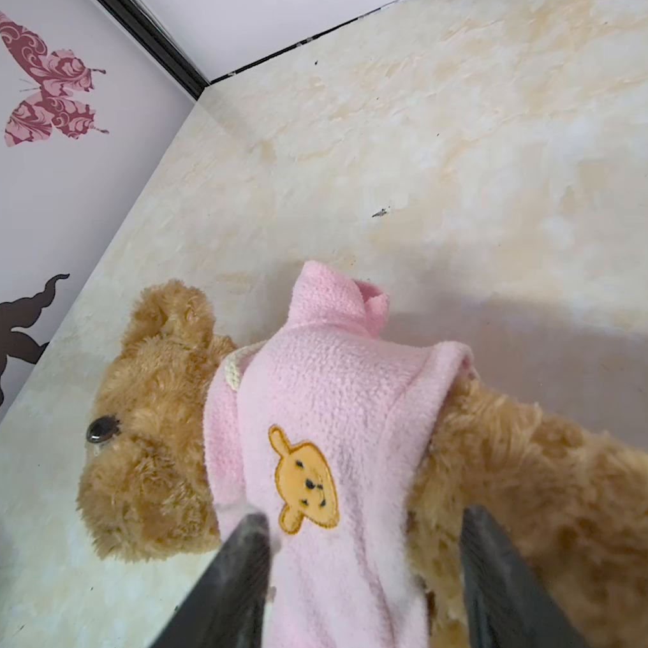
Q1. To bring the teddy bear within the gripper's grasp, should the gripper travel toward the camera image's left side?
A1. Yes

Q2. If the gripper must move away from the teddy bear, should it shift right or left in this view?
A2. Right

